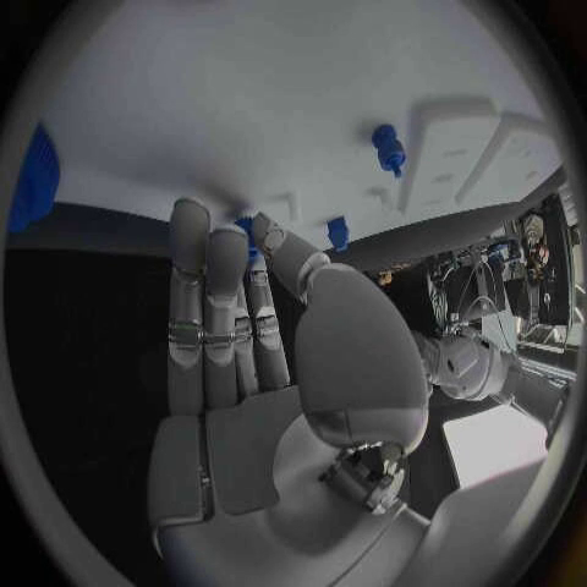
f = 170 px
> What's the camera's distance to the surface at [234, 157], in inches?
2.8 inches
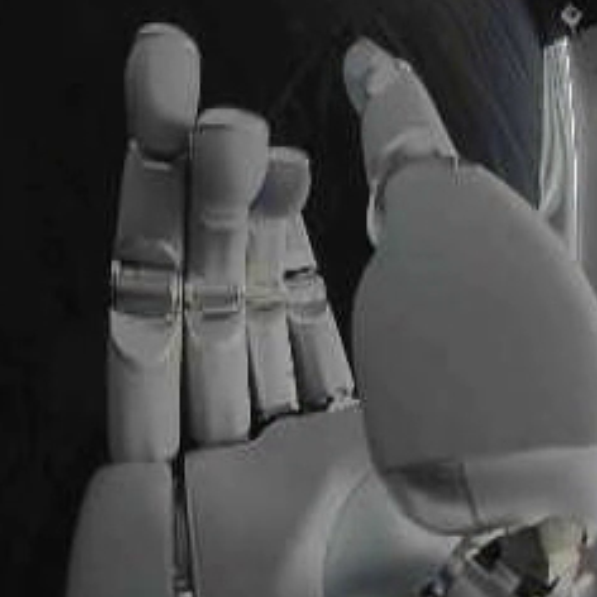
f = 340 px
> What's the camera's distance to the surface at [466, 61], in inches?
41.4 inches
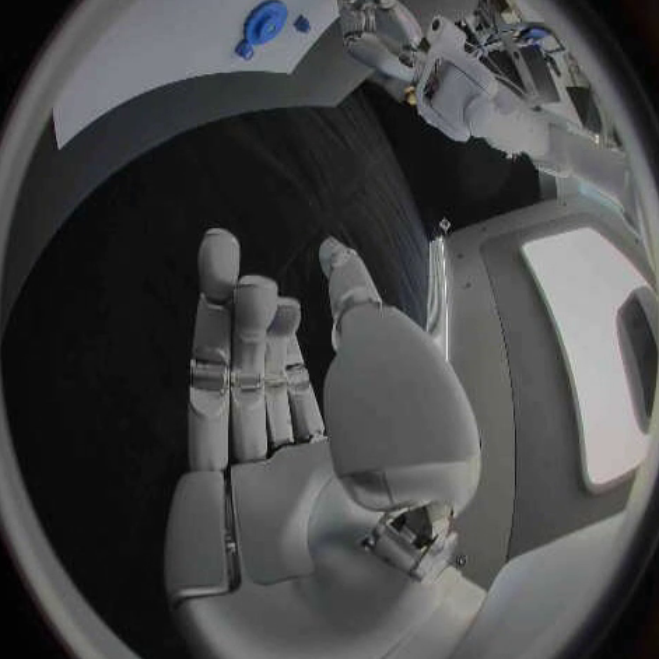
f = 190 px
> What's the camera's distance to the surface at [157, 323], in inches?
12.7 inches
